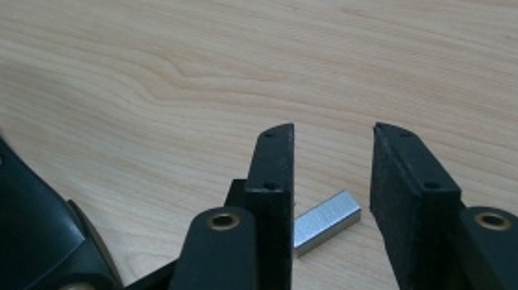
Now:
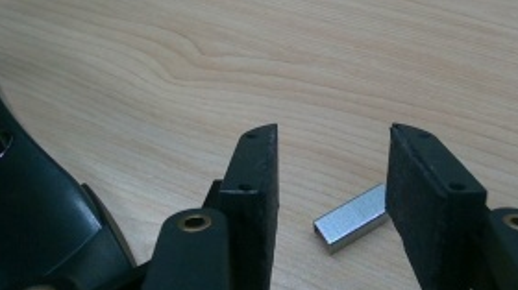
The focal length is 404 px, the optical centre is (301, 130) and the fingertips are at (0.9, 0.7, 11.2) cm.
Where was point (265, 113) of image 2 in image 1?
[240, 129]
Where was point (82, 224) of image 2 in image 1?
[67, 237]
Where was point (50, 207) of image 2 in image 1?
[38, 222]
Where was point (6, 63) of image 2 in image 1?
out of view
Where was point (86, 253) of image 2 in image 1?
[69, 264]
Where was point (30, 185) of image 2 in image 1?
[19, 203]
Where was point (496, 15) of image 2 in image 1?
[457, 30]
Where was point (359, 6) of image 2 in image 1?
[330, 25]
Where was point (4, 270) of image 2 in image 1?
out of view
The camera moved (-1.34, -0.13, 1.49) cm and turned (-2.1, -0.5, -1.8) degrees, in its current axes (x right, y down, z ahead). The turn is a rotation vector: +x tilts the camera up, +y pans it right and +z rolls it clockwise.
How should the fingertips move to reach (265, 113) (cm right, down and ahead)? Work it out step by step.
Match in image 1: (240, 129)
Lens distortion: small
Corrected for the turn = (240, 129) rotated by (2.1, 0.5, 1.8) degrees = (244, 112)
Disparity in x = 244 - 265 = -21 px
Pixels from centre = 244 - 301 = -57 px
Depth = (focal length × move right - pixels from centre × move ahead) / disparity = (404 × (-1.34) - (-57) × 1.49) / (-21) = (-541.36 - (-84.93)) / (-21) = -456.43 / (-21) = 21.7 cm
Right of the camera = (x - centre x) × depth / focal length = (265 - 301) × 21.7 / 404 = -1.9 cm
Down from the camera = (y - centre y) × depth / focal length = (113 - 130) × 21.7 / 404 = -0.9 cm
From the fingertips = (right, down, depth) - fingertips = (-1.9, -0.9, 21.7) - (0.9, 0.7, 11.2) = (-2.8, -1.6, 10.5) cm
Between the fingers? no
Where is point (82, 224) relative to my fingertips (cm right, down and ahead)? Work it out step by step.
Match in image 1: (67, 237)
Lens distortion: small, but the point shifts too little to triangulate reliably
Estimated depth ≈ 16.3 cm
Right of the camera = (x - centre x) × depth / focal length = (82 - 301) × 16.3 / 404 = -8.8 cm
Down from the camera = (y - centre y) × depth / focal length = (224 - 130) × 16.3 / 404 = 3.8 cm
From the fingertips = (right, down, depth) - fingertips = (-8.8, 3.8, 16.3) - (0.9, 0.7, 11.2) = (-9.7, 3.1, 5.1) cm
Between the fingers? no
